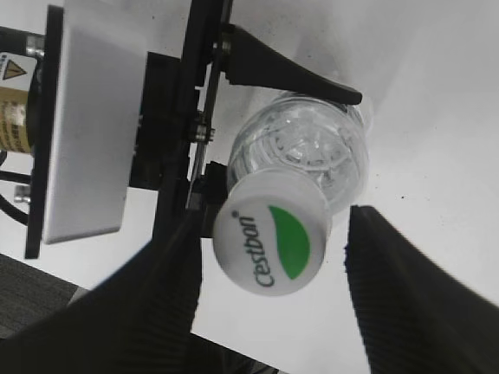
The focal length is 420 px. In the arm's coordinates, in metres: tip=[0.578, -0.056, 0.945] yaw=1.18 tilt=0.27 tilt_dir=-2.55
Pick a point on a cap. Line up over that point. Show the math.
Cap: at (270, 245)
Where the gripper would land: (275, 239)
Offset right in the picture ≈ 0.002 m
Offset up in the picture ≈ 0.006 m
Picture right, in the arm's axes = (cos(yaw), sin(yaw)) = (cos(1.18), sin(1.18)) = (0.381, 0.925)
Picture up, in the arm's axes = (-sin(yaw), cos(yaw)) = (-0.925, 0.381)
Move = offset right * picture right + offset up * picture up = 0.002 * (0.381, 0.925) + 0.006 * (-0.925, 0.381) = (-0.005, 0.004) m
Goal = tip + move = (0.578, -0.056) + (-0.005, 0.004) = (0.573, -0.052) m
Length of the move = sqrt((-0.005)^2 + 0.004^2) = 0.006 m
Already lined up (within 0.02 m)? 0.006 < 0.02, so yes
